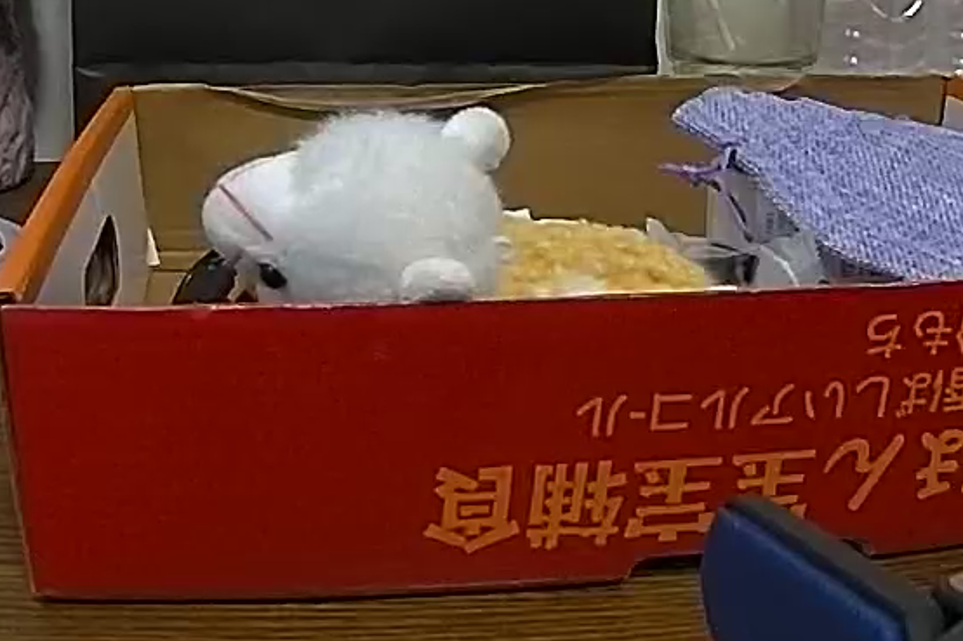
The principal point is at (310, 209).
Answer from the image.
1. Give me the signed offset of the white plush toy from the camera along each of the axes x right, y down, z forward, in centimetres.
(1.8, 0.2, 26.1)
